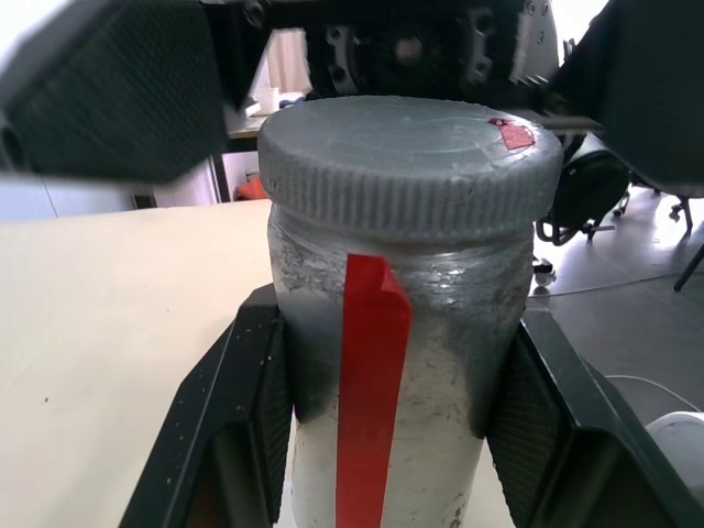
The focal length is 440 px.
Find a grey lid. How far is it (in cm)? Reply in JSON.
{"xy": [399, 167], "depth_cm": 5.6}
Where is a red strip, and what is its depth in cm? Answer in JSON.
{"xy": [375, 305], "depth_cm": 6.0}
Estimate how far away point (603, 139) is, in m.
0.076
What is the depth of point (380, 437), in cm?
7.1
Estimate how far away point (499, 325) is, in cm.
6.6
